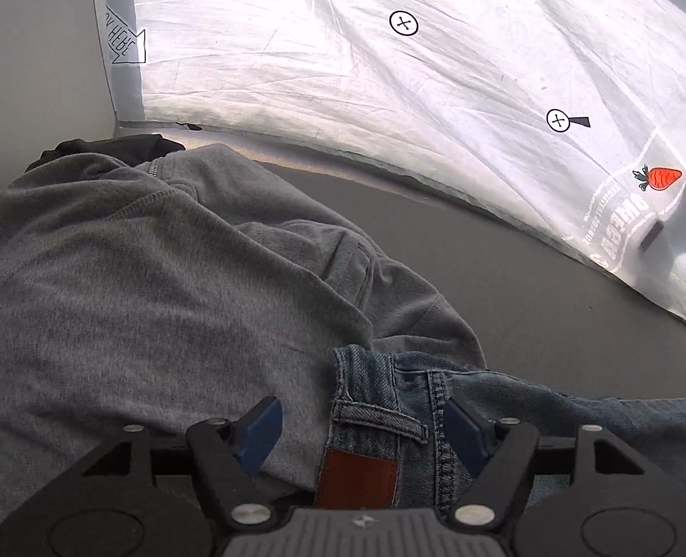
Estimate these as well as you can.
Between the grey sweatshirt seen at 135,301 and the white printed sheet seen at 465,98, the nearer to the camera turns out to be the grey sweatshirt.
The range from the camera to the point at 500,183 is 0.41m.
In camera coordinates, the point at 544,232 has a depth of 0.42m.
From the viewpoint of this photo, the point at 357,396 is 0.19m away.
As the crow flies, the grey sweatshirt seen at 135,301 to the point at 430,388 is 0.17m.
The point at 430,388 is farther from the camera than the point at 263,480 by 0.06m.
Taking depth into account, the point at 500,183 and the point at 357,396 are 0.33m apart.
